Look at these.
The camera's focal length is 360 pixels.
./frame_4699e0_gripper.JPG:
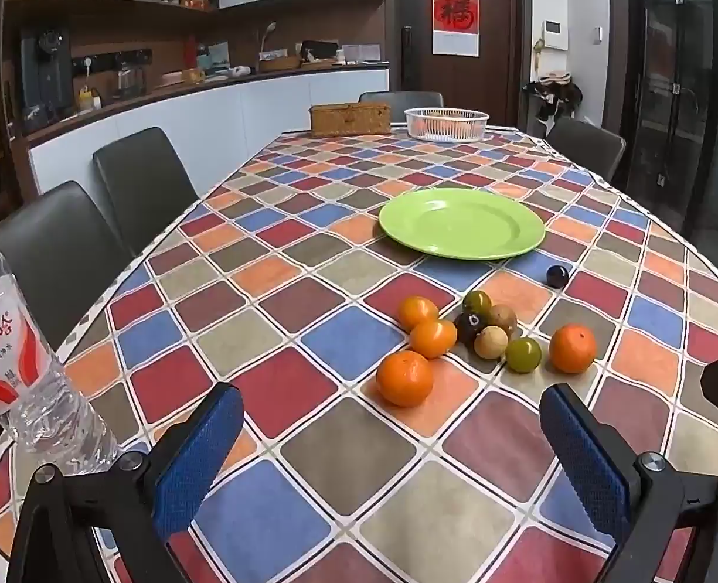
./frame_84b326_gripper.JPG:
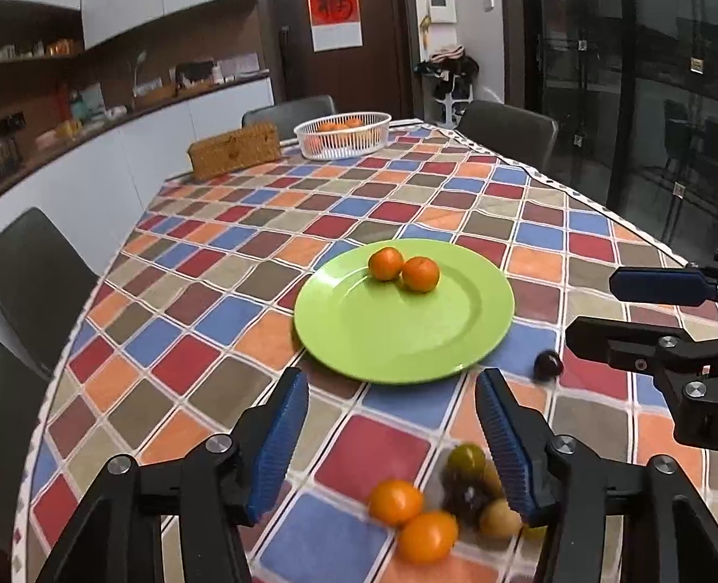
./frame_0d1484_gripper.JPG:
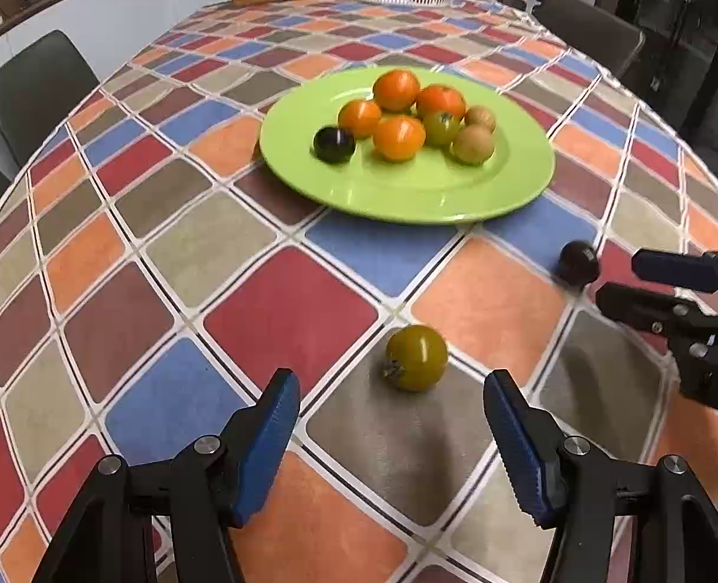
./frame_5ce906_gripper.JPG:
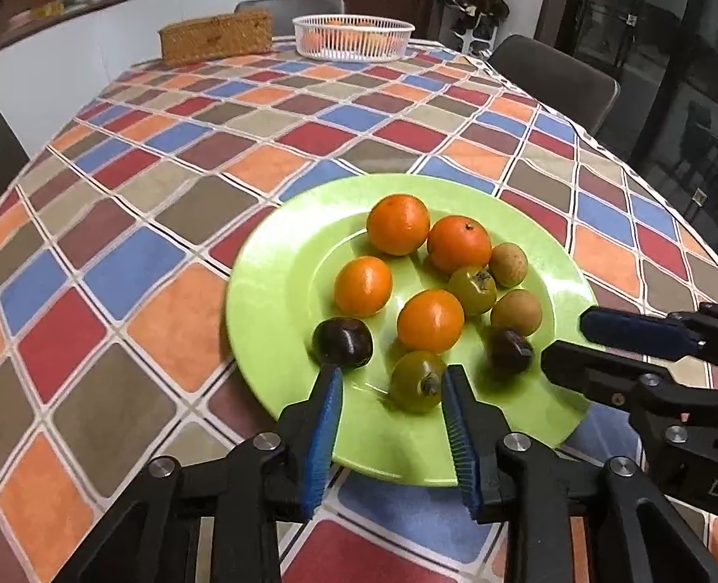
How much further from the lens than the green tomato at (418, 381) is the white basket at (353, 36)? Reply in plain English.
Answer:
The white basket at (353, 36) sits 16.2 inches further back.
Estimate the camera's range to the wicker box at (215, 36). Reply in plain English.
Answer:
23.0 inches.
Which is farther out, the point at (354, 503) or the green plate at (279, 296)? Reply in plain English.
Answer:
It's the green plate at (279, 296).
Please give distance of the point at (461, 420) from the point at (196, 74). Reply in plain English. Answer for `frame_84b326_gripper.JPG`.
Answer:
Looks like 86.1 inches.
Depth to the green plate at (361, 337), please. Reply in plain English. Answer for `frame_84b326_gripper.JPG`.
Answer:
I'd say 13.5 inches.
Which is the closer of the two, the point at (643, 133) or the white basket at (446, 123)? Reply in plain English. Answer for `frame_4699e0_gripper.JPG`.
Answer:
I'd say the white basket at (446, 123).
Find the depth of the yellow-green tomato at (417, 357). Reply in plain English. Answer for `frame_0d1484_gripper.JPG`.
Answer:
Looks like 5.4 inches.
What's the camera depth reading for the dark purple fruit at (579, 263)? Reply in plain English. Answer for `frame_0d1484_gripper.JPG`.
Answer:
Depth: 6.8 inches.
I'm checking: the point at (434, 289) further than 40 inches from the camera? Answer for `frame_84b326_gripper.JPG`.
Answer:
nope
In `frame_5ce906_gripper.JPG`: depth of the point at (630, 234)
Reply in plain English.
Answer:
11.4 inches from the camera.
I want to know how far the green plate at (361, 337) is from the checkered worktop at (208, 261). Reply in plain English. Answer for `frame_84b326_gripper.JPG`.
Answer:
Close to 12.2 inches.
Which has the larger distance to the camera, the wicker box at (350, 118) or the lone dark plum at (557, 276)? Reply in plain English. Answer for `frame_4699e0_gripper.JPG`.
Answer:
That would be the wicker box.
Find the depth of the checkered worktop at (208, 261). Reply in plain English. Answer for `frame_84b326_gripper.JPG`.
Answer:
Around 20.6 inches.
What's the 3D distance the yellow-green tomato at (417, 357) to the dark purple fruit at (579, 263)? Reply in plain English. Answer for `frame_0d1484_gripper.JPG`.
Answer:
Just about 4.4 inches.
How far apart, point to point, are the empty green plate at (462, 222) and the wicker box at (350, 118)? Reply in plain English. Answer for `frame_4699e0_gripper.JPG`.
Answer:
I get 29.0 inches.
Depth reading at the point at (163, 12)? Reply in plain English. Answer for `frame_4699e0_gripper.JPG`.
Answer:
Around 51.7 inches.
